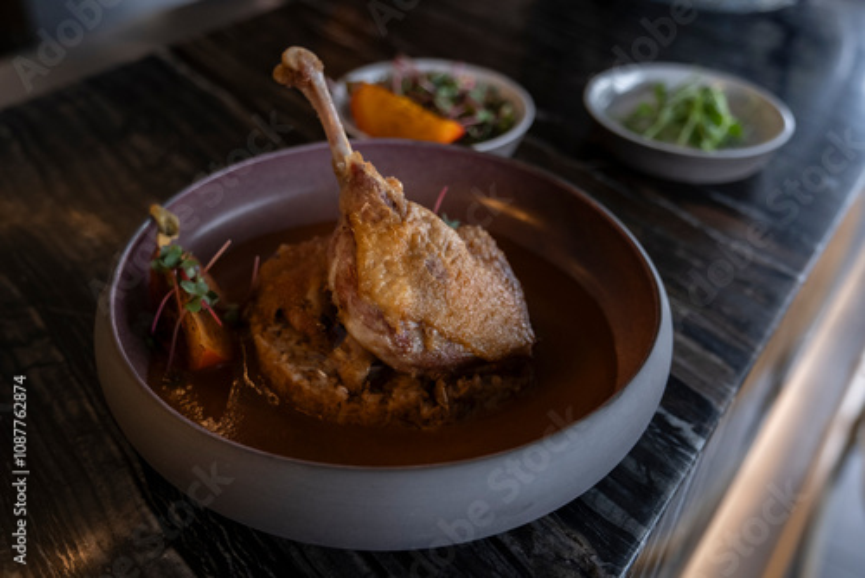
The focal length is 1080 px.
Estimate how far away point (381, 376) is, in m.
0.425
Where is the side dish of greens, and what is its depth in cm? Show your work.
Location: (455, 99)
Edge pixels: (393, 71), (512, 125)
Apparent span = √((512 − 393)² + (125 − 71)²) = 131 px
Real span ≈ 7.4 cm
Distance from the camera = focal length × real span ÷ apparent span = 1080 × 7.4 ÷ 131 = 61.0 cm
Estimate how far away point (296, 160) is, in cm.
48.9
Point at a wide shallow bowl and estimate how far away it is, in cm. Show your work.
Location: (469, 452)
Edge pixels: (101, 379), (666, 348)
Apparent span = √((666 − 101)² + (379 − 348)²) = 566 px
Real span ≈ 20.6 cm
Distance from the camera = focal length × real span ÷ apparent span = 1080 × 20.6 ÷ 566 = 39.3 cm
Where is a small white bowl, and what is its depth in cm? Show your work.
Location: (679, 158)
Edge pixels: (585, 104), (786, 141)
Apparent span = √((786 − 585)² + (141 − 104)²) = 204 px
Real span ≈ 11.9 cm
Distance from the camera = focal length × real span ÷ apparent span = 1080 × 11.9 ÷ 204 = 63.0 cm
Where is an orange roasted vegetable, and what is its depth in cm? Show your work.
Location: (398, 116)
Edge pixels: (352, 101), (461, 135)
Apparent span = √((461 − 352)² + (135 − 101)²) = 114 px
Real span ≈ 6.0 cm
Distance from the camera = focal length × real span ÷ apparent span = 1080 × 6.0 ÷ 114 = 56.8 cm
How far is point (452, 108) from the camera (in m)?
0.601
